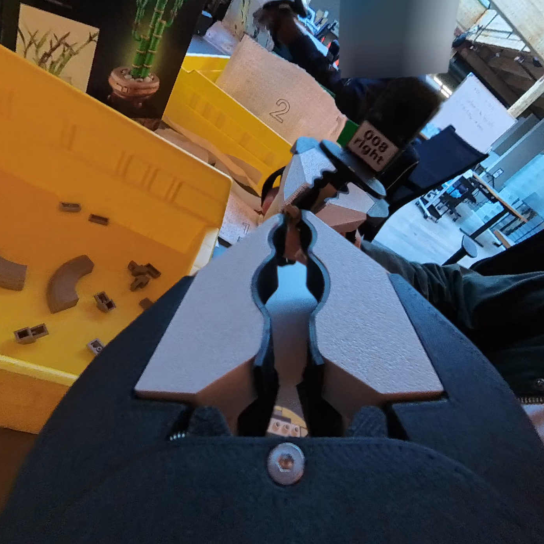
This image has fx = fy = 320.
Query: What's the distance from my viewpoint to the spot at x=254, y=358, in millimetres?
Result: 73 mm
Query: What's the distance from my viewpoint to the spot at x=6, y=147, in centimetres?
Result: 27.8 cm
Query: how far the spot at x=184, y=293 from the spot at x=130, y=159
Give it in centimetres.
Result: 24.1 cm
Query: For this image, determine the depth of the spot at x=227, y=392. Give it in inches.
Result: 2.8 in
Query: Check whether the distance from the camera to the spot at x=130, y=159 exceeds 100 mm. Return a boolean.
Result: true
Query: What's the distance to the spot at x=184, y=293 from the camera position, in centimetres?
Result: 9.2 cm
